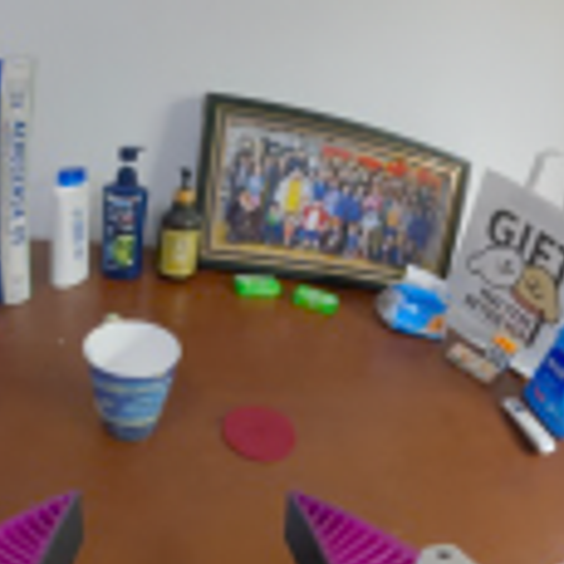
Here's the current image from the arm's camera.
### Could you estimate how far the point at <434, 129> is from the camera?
74.5 centimetres

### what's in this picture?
A brown tabletop against a pale wall with a cup, some bottles, a framed group photo and other small items, plus magenta gripper fingers at the bottom edge.

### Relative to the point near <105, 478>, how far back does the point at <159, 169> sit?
38.8 centimetres

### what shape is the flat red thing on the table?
It's round, like a disc.

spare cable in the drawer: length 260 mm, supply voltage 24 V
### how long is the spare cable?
The spare cable is 260 mm long.

